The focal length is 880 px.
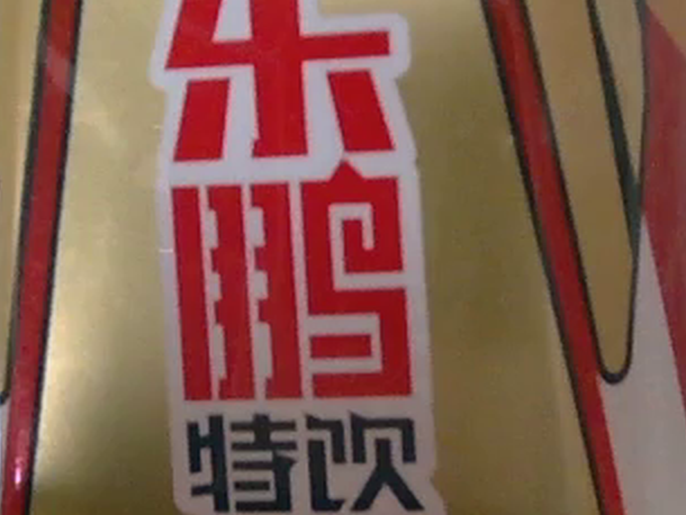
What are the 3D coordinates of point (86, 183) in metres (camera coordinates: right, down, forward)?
(-0.018, -0.005, 0.060)

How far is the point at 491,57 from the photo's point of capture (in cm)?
6.0

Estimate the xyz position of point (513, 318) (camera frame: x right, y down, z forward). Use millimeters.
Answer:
(11, 4, 60)

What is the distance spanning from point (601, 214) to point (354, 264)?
0.017 meters

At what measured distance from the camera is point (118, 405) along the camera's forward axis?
0.198 ft

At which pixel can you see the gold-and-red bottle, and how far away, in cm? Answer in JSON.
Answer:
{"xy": [309, 237], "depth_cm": 6.0}

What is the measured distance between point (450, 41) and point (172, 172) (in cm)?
2.1

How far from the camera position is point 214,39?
60 mm

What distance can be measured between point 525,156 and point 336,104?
0.53 inches

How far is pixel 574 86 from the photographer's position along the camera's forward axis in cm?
6.1

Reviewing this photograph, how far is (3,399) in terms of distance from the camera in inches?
2.41

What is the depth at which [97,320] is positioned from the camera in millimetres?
60

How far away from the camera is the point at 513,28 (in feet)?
0.196

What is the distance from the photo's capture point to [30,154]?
0.199 ft

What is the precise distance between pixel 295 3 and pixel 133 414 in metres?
0.030
